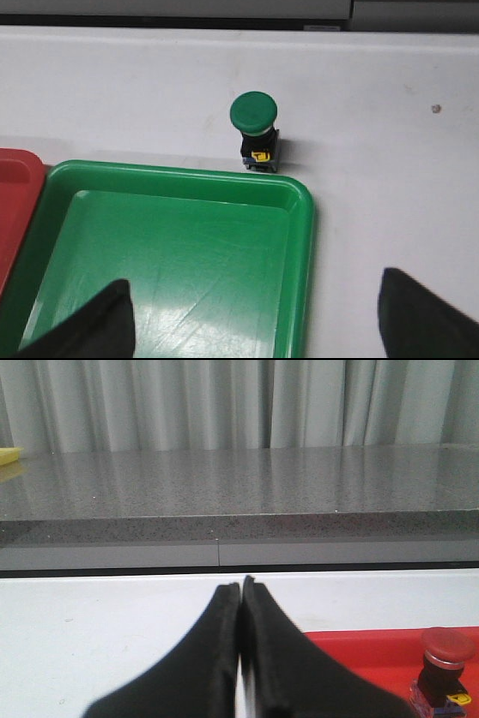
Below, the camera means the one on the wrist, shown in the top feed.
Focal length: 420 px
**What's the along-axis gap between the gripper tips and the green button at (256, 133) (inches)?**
9.0

